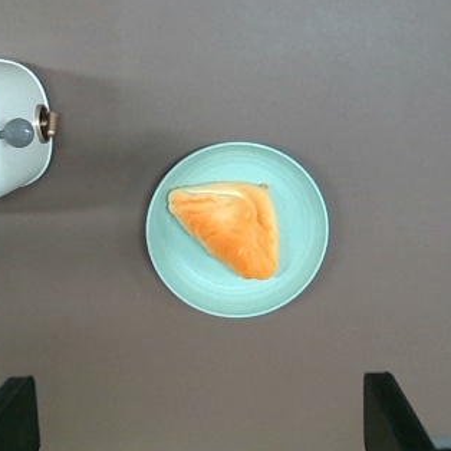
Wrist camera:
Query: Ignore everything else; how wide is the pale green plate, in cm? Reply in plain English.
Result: About 20.2 centimeters, judging by the image.
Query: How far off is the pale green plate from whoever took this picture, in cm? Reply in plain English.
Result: Roughly 63.2 centimeters from the viewpoint.
